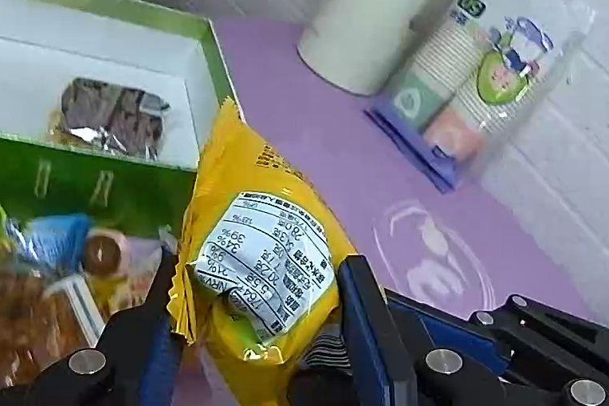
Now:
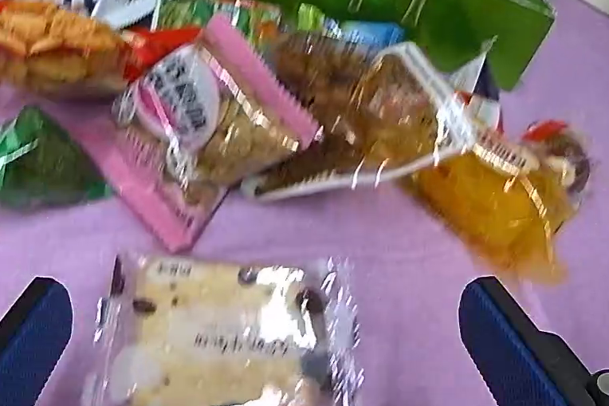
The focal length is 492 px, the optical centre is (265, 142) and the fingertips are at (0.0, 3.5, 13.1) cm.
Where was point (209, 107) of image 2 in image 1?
out of view
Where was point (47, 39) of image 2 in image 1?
out of view
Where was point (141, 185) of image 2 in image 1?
out of view
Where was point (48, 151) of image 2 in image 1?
out of view
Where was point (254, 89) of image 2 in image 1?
out of view
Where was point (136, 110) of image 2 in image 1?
out of view
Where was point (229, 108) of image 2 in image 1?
out of view
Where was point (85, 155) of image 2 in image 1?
out of view
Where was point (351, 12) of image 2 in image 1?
[38, 198]
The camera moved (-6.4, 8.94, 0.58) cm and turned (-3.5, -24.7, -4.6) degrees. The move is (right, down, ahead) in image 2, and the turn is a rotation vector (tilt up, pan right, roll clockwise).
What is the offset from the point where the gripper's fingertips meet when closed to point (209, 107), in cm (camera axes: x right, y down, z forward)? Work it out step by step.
Same point in image 1: out of view, so can't triangulate
Depth by eye: about 19.0 cm
Right of the camera = (x - centre x) * depth / focal length = (209 - 265) * 19.0 / 492 = -2.2 cm
Down from the camera = (y - centre y) * depth / focal length = (107 - 142) * 19.0 / 492 = -1.4 cm
Offset = (right, down, depth) - fingertips = (-2.2, -1.4, 19.0) - (0.0, 3.5, 13.1) = (-2.2, -4.9, 5.9) cm
Between the fingers? no
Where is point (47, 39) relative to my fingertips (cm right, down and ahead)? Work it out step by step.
Same point in image 1: out of view, so can't triangulate
Depth by eye: about 17.2 cm
Right of the camera: about -8.3 cm
Down from the camera: about -3.9 cm
Offset = (right, down, depth) - fingertips = (-8.3, -3.9, 17.2) - (0.0, 3.5, 13.1) = (-8.3, -7.4, 4.1) cm
Between the fingers? no
